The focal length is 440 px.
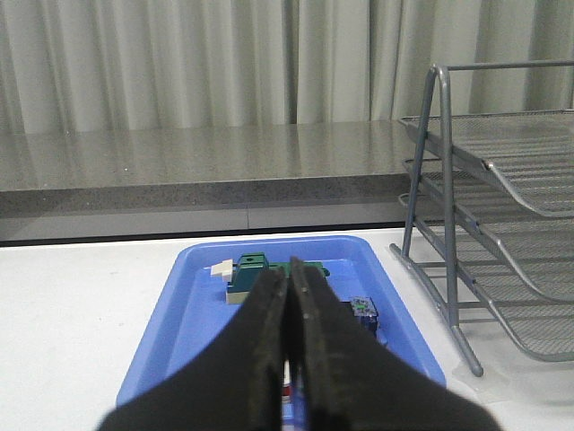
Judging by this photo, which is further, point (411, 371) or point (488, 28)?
point (488, 28)

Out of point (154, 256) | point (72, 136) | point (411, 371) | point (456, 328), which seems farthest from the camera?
point (72, 136)

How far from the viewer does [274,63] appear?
50.65 inches

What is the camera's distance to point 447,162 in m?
0.43

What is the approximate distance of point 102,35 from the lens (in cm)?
127.9

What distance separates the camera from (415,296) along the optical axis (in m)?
0.54

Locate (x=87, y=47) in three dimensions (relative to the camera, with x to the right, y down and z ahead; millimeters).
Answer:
(-569, -421, 1260)

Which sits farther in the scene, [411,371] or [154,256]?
[154,256]

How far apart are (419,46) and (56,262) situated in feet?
3.66

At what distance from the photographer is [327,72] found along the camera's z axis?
51.71 inches

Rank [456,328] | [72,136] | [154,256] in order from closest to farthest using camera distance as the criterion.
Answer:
[456,328] → [154,256] → [72,136]

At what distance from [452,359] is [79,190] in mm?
587

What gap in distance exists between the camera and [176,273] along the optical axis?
1.815 ft

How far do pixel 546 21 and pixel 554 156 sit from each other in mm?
1010

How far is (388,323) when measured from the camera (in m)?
0.45

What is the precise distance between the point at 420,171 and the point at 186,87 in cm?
94.2

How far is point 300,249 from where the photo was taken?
2.054ft

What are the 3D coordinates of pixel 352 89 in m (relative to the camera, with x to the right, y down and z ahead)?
(0.192, -0.317, 1.317)

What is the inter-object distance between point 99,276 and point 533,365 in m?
0.53

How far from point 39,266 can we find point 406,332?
536 mm

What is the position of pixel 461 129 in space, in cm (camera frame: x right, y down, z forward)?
(25.4, -9.6, 64.6)

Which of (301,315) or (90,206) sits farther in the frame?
(90,206)

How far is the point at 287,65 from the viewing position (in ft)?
4.27
